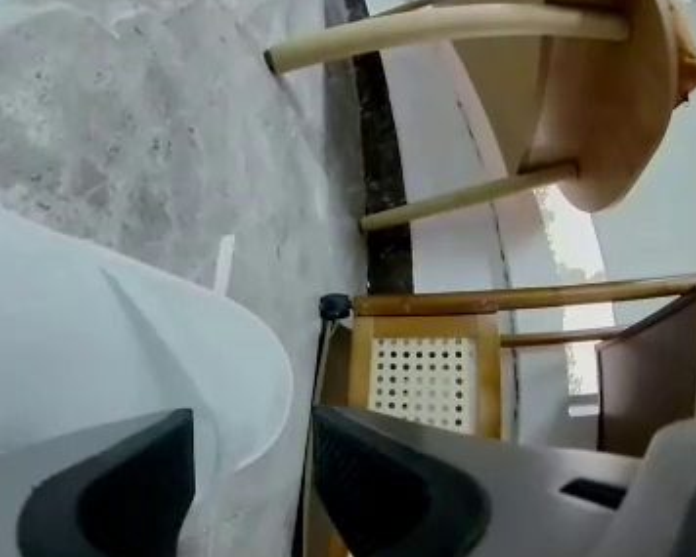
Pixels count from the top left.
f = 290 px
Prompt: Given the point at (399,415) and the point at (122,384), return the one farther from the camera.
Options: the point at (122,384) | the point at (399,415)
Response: the point at (399,415)

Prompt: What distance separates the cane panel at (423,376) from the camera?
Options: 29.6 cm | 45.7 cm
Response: 29.6 cm

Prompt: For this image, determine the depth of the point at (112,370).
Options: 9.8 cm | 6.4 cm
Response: 9.8 cm

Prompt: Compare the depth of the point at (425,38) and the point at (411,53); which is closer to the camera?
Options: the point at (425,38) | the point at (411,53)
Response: the point at (425,38)

